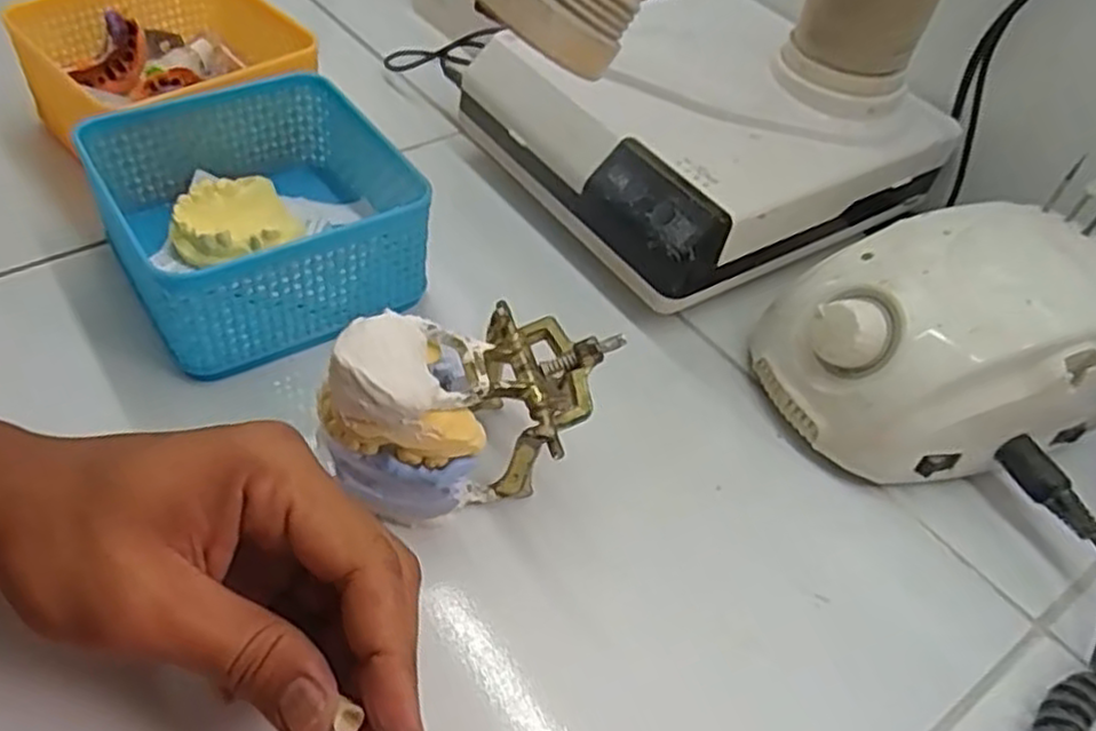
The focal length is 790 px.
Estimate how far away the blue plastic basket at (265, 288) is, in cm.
39.6
